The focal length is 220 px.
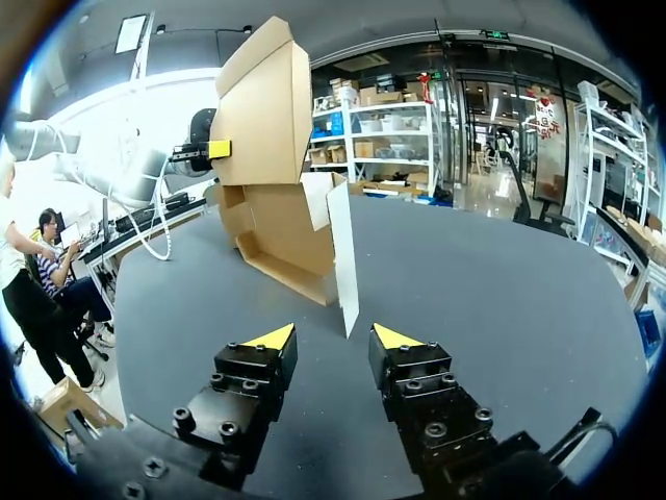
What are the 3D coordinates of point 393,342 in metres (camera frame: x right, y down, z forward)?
(0.026, 0.042, 0.091)

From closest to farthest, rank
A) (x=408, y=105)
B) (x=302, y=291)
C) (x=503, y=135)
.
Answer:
(x=302, y=291) < (x=503, y=135) < (x=408, y=105)

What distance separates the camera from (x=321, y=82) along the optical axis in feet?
10.62

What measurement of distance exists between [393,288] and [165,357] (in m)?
0.28

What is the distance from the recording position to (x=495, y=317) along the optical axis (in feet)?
0.59

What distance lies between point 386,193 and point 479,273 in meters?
2.41

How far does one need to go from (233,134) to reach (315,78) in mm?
4244

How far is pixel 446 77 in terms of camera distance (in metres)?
1.81

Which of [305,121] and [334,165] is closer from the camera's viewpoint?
[305,121]

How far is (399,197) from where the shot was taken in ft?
7.91

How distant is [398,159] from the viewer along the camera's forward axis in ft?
7.96

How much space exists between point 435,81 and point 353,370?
124.83 inches

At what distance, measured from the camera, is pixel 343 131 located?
2.75 metres

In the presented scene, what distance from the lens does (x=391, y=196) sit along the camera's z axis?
2.45m

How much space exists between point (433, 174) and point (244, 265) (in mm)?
2485

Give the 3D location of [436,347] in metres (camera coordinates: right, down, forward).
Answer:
(0.044, 0.042, 0.082)

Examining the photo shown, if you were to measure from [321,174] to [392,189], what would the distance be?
2.63 m

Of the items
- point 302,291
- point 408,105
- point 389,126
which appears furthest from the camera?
point 389,126

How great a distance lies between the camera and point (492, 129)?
387.9cm

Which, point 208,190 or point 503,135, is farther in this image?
point 208,190

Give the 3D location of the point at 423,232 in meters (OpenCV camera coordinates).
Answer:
(0.164, -0.033, 0.387)

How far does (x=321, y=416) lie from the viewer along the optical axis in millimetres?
124

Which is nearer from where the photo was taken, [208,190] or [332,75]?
[208,190]
